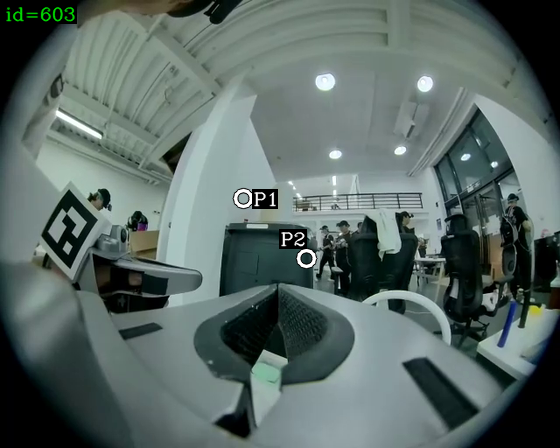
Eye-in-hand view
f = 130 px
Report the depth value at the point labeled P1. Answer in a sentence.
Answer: I'd estimate 2.41 m.
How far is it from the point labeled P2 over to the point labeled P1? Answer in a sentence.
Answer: It comes to 1.99 m.
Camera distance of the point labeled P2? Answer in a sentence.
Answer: I'd estimate 0.72 m.
